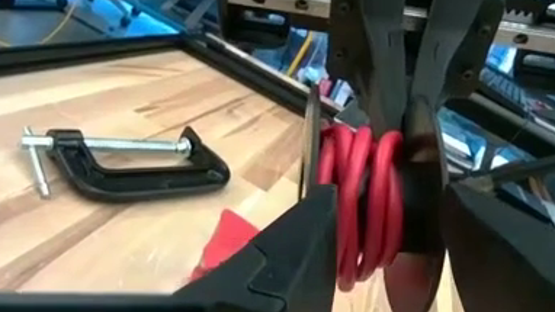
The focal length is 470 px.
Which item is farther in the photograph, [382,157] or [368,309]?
[368,309]

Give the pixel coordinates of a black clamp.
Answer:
(132, 161)

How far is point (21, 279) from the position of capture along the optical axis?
301 mm

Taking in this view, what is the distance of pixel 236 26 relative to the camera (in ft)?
0.767

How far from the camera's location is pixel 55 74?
543 millimetres

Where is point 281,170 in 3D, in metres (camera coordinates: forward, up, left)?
(0.568, -0.017, -0.006)

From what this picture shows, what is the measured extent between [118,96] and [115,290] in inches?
11.65

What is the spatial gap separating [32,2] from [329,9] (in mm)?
3491

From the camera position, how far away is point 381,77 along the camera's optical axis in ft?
0.553

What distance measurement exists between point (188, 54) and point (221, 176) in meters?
0.389

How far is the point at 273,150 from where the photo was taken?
608mm

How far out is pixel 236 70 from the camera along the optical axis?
2.587 ft

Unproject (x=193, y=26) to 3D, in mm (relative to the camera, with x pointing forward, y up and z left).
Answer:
(3072, 835, 528)

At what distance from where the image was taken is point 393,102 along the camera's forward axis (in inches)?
6.39

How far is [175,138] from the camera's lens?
1.736 ft

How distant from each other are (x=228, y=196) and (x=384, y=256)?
0.361 meters

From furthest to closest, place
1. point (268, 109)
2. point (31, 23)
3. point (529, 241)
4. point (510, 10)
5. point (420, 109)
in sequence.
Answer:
point (31, 23) → point (268, 109) → point (510, 10) → point (420, 109) → point (529, 241)

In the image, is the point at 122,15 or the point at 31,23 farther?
the point at 122,15
